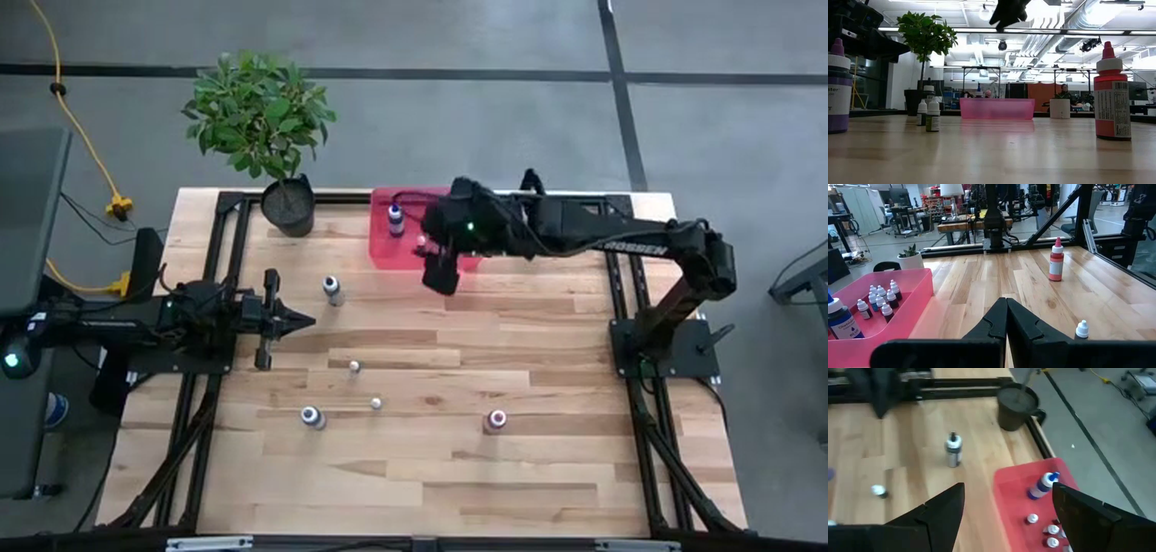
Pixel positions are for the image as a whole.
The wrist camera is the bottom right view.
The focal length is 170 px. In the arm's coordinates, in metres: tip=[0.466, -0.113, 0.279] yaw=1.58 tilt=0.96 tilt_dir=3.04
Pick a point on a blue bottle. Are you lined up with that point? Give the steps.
Blue bottle: at (1043, 485)
Spot straight below the gripper: (978, 545)
Offset right in the image ≈ 0.124 m
Offset up in the image ≈ 0.107 m
Image right, in the arm's axes = (cos(yaw), sin(yaw)) = (cos(1.58), sin(1.58)) = (-0.009, 1.000)
Image up, in the arm's axes = (-sin(yaw), cos(yaw)) = (-1.000, -0.009)
Move = offset right · image right + offset up · image up = 0.124 · (-0.009, 1.000) + 0.107 · (-1.000, -0.009) = (-0.108, 0.123) m
New position = tip + move = (0.466, -0.113) + (-0.108, 0.123) = (0.358, 0.010) m
Distance to move = √((-0.108)² + 0.123²) = 0.164 m
Lined up (within 0.02 m)? 0.164 ≥ 0.02, so no
